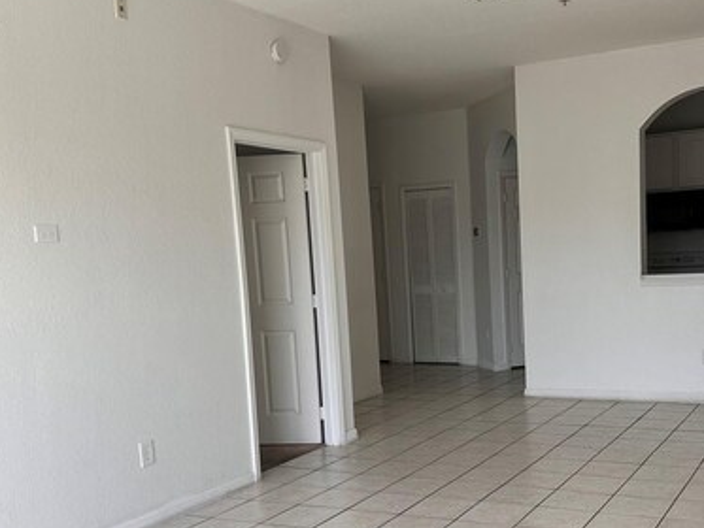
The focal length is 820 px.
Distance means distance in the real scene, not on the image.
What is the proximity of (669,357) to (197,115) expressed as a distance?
3940 millimetres

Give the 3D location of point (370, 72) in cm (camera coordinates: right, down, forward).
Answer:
(17, -153, 679)

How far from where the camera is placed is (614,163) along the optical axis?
632cm

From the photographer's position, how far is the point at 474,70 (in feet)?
22.4

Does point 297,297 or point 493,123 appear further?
point 493,123

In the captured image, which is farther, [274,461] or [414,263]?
[414,263]

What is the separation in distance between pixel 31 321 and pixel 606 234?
435cm

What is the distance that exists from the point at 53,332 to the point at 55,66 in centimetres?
116

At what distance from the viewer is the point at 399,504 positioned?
4.16 m

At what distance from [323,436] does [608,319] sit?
2484 mm

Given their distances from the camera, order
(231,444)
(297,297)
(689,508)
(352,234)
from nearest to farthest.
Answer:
(689,508)
(231,444)
(297,297)
(352,234)

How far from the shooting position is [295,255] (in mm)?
5550

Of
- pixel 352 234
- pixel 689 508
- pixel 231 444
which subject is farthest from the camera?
pixel 352 234

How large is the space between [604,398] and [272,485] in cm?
303

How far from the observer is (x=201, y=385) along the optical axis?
450 centimetres

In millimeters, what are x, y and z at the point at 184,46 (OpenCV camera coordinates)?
(-854, -1117, 4506)

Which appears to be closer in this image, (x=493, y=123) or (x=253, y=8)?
(x=253, y=8)

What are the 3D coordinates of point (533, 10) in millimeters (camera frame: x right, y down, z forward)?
(1121, -1557, 5124)

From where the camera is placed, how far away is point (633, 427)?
5.43 metres

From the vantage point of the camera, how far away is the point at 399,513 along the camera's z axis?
3998 millimetres

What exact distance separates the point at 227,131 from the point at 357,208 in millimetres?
2798

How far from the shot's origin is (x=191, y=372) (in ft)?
14.6

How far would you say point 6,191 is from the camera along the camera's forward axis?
11.8 ft
